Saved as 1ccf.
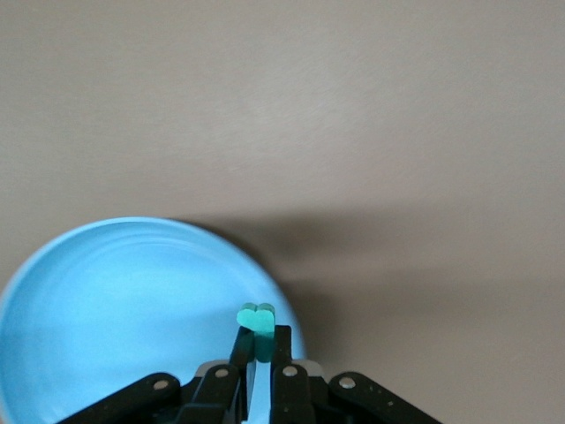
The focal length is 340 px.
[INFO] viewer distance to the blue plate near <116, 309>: 22.9 cm
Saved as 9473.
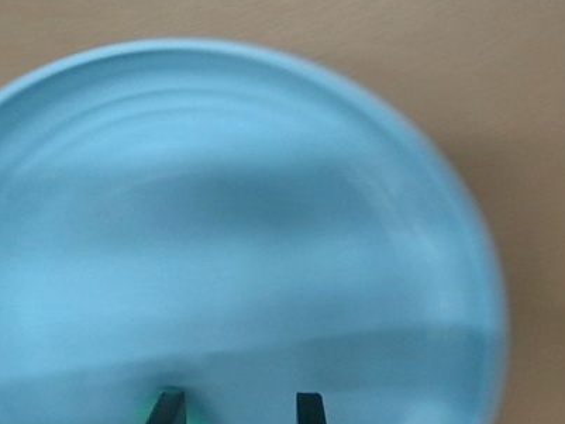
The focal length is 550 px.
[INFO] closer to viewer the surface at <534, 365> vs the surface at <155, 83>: the surface at <155, 83>
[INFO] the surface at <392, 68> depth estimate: 17.8 cm
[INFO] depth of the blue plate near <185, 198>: 17.8 cm
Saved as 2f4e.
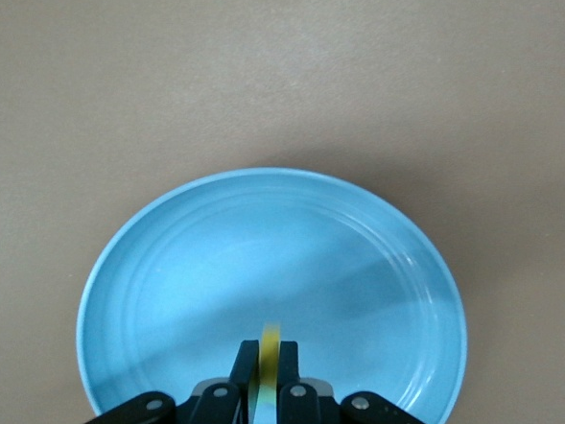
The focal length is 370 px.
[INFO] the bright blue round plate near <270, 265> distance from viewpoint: 19.4 cm
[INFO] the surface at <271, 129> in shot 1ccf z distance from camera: 21.9 cm
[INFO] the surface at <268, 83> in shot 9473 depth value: 16.3 cm
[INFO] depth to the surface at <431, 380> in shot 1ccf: 23.8 cm
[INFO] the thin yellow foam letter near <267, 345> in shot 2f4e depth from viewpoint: 15.3 cm
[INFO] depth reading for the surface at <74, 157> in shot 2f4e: 19.1 cm
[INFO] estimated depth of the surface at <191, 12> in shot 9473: 17.2 cm
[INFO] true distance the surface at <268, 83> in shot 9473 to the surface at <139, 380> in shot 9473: 11.0 cm
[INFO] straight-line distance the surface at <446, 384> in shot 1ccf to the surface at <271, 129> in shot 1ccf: 21.3 cm
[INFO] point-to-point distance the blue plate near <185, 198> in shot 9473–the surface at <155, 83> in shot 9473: 3.7 cm
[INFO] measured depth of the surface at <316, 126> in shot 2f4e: 18.5 cm
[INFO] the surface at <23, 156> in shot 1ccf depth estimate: 22.4 cm
